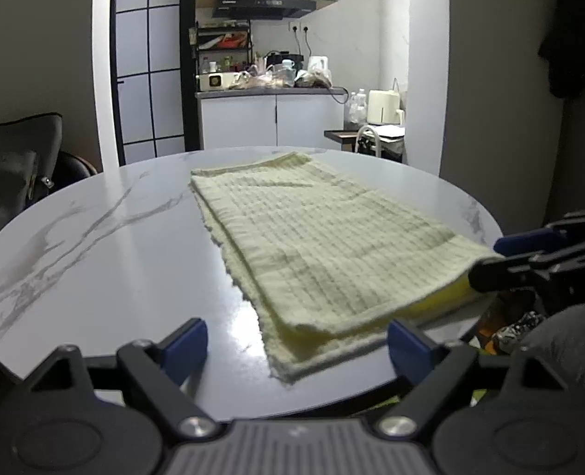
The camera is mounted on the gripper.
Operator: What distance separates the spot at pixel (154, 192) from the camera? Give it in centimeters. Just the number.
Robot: 38.7
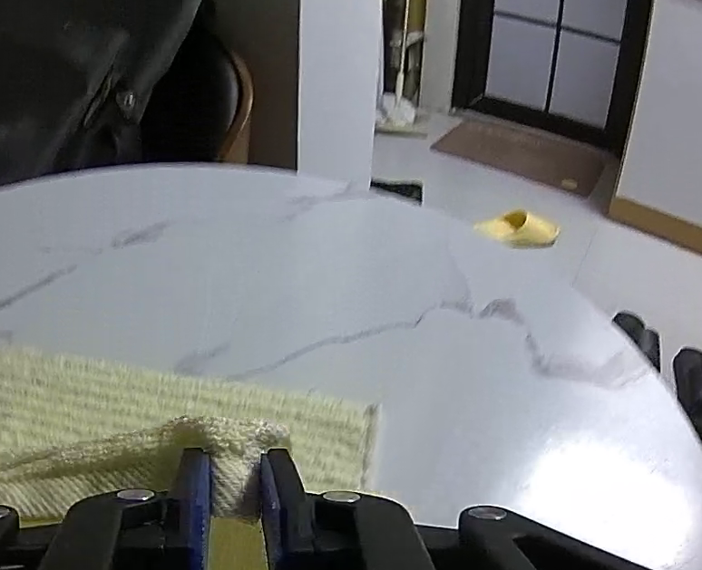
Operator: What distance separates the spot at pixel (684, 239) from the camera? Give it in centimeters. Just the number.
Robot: 187.6
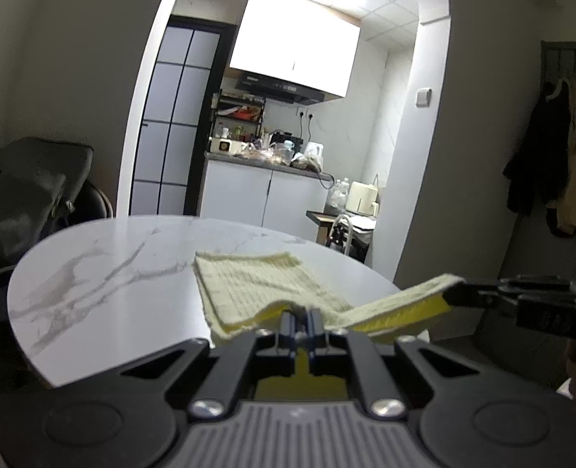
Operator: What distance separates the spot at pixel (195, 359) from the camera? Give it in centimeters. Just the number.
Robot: 8.1
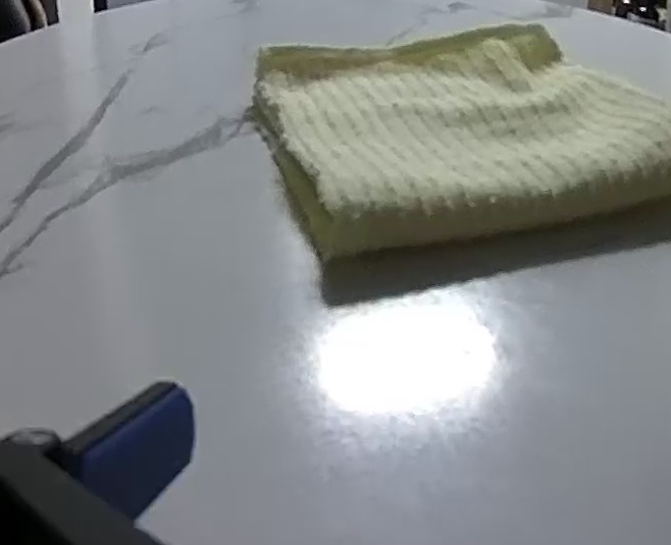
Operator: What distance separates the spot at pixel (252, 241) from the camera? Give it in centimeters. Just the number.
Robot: 26.4
